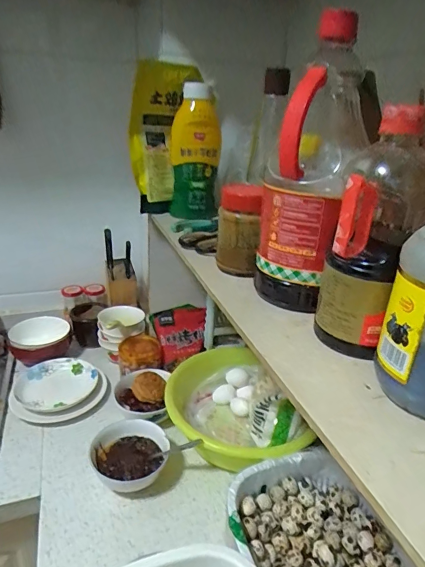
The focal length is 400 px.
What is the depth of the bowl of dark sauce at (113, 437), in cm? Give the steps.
Edges: (89, 448), (170, 448)
Physical size ~ 14.5 cm
Size in pixels = 170 - 89 = 81 px
Distance from the camera = focal length * physical size / size in pixels = 400 * 14.5 / 81 = 71.6 cm
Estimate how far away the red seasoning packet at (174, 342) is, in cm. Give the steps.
Edges: (172, 308), (172, 371)
Physical size ~ 15.3 cm
Size in pixels = 371 - 308 = 63 px
Distance from the camera = focal length * physical size / size in pixels = 400 * 15.3 / 63 = 97.1 cm
